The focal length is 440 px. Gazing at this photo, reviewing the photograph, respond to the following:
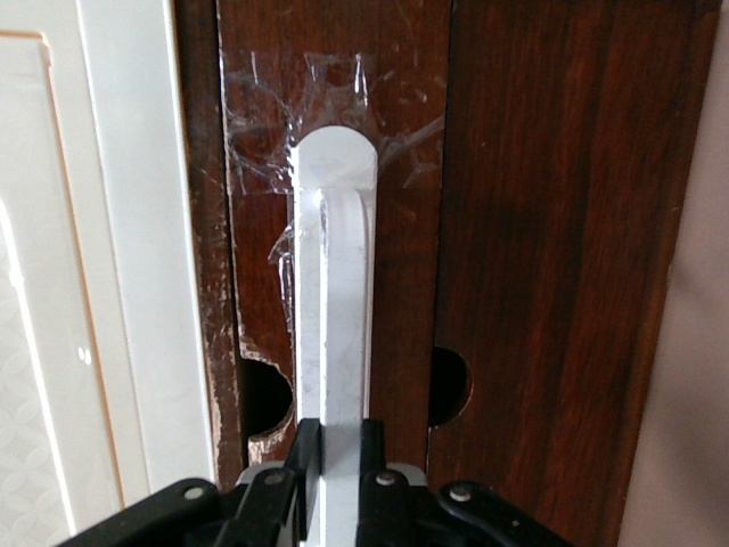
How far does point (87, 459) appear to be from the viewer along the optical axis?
18.6cm

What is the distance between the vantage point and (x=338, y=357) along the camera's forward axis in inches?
5.74

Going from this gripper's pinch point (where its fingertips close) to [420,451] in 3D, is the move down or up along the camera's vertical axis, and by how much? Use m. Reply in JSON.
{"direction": "down", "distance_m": 0.028}

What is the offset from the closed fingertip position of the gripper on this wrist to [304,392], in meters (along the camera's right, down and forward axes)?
(-0.012, -0.010, 0.004)

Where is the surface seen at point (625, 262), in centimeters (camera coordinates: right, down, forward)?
(11.6, -0.8, 19.8)

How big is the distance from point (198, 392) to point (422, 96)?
0.480 ft

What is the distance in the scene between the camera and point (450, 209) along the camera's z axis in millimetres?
175

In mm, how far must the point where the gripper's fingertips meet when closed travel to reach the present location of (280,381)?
37

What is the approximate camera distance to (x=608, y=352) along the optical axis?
209 millimetres

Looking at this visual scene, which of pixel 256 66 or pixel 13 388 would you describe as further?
pixel 13 388

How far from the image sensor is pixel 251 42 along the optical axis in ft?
0.478

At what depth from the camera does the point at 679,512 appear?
0.208 meters

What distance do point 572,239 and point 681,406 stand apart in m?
0.097

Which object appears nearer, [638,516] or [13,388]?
[13,388]

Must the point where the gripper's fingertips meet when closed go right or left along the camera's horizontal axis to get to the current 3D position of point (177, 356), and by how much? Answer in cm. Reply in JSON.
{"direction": "left", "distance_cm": 6.4}

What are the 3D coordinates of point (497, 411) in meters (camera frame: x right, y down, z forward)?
(0.061, 0.062, 0.207)

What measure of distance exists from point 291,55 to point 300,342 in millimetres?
101

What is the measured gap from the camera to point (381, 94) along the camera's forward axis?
0.514ft

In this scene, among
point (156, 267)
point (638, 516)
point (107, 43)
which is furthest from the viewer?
point (638, 516)

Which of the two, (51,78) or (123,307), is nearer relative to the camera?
(51,78)

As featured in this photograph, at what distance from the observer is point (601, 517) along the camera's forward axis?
0.239 meters

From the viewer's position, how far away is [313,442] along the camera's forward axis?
0.462 feet

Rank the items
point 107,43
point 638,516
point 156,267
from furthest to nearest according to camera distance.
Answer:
point 638,516, point 156,267, point 107,43

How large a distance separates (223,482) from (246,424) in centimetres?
3.2

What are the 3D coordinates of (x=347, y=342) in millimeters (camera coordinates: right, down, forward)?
(-7, 21, 146)

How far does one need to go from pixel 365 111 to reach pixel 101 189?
3.78 inches

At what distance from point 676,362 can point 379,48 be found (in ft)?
0.631
